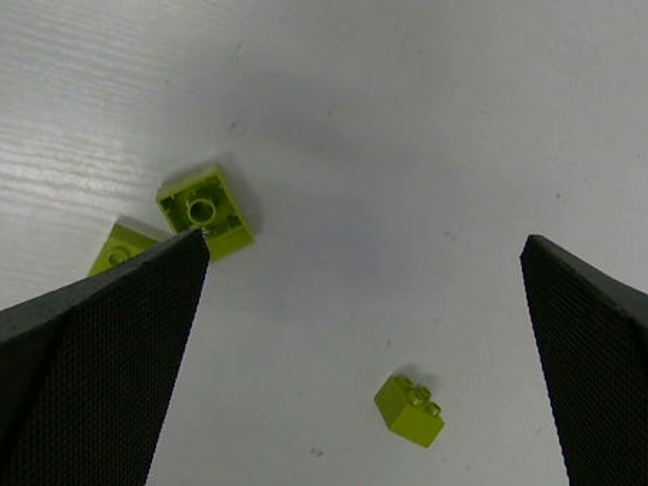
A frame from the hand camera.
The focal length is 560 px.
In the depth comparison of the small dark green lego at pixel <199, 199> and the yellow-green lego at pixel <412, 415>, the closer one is the small dark green lego.
